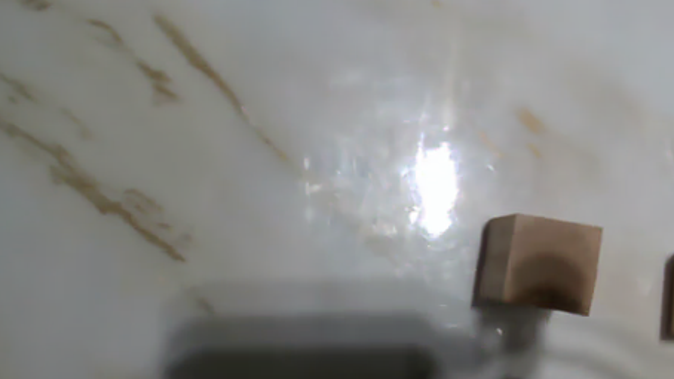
**Question:** What gripper opening do I need for the block at column 539, row 250?
**Answer:** 3.9 centimeters

**Question:** How far into the scene is the block at column 539, row 250, counting from the camera?
**Answer:** 22.0 centimeters

